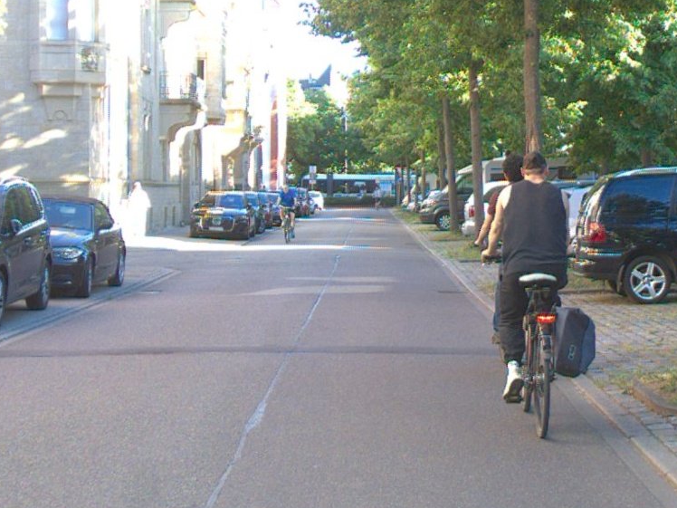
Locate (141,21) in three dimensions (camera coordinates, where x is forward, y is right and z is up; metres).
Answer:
(49.43, -6.64, 7.51)

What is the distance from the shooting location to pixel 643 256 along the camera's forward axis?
19.5 m

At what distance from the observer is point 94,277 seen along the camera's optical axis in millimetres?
22002

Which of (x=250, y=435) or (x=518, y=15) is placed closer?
(x=250, y=435)

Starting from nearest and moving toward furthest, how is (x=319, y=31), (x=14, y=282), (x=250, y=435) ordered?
(x=250, y=435)
(x=14, y=282)
(x=319, y=31)

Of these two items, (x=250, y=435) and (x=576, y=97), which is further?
(x=576, y=97)

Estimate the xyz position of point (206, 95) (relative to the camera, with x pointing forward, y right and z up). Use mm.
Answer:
(62549, -5614, 6463)

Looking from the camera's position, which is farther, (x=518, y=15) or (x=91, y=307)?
(x=518, y=15)

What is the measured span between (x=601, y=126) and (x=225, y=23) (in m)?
25.6

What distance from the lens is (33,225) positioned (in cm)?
1832

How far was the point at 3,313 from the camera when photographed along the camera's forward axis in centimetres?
1671

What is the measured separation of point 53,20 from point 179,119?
473 inches

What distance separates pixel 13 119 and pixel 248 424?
33519 millimetres

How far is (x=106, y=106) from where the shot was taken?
43528 mm

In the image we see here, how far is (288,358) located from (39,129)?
29633 mm

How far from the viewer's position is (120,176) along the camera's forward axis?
46.6 metres

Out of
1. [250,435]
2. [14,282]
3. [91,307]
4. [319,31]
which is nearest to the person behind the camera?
[250,435]

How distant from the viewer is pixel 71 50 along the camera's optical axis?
134 ft

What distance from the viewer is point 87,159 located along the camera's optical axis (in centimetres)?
4136

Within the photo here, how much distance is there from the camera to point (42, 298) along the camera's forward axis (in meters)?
19.2

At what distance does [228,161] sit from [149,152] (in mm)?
26857

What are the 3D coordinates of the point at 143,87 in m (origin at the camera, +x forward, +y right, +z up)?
(48.68, -6.46, 5.27)

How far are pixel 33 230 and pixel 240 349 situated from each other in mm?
5186
